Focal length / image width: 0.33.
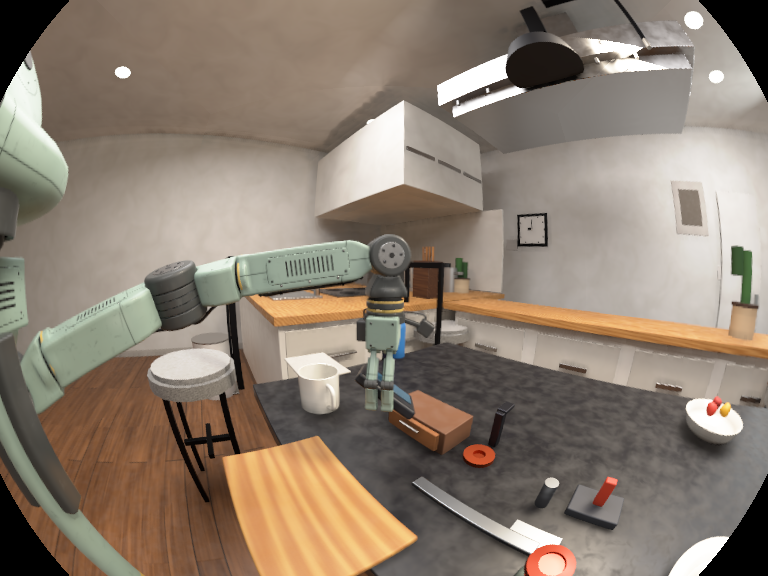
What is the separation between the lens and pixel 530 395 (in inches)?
26.19

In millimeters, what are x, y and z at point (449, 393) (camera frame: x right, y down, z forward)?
(202, 325, 729)

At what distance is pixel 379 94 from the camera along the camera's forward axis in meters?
2.16

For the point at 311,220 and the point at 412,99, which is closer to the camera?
the point at 412,99

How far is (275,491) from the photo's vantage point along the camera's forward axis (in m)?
0.30

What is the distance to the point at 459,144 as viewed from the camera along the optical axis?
242.4 centimetres

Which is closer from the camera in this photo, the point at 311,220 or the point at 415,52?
the point at 415,52

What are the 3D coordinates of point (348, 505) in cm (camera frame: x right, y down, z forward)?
(-5.6, 34.1, 29.9)

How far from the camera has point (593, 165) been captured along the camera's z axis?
6.996ft

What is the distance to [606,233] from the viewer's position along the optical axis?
2.14m

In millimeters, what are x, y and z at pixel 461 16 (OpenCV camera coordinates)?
(547, -1915, 1017)

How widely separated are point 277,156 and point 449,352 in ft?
11.72

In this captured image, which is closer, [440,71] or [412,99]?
[440,71]

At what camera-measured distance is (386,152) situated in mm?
2143

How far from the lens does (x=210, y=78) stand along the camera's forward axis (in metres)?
1.47

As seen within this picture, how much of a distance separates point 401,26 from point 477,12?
575 mm

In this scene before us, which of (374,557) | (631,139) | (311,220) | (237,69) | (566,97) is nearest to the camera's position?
(374,557)

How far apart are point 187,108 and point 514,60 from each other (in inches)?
125.71

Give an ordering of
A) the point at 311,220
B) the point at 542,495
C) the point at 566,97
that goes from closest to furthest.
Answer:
1. the point at 542,495
2. the point at 566,97
3. the point at 311,220

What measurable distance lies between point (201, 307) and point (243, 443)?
154.9 centimetres

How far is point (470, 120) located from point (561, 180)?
2023mm

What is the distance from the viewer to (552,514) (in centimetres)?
23.5

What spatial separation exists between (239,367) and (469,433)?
0.86m
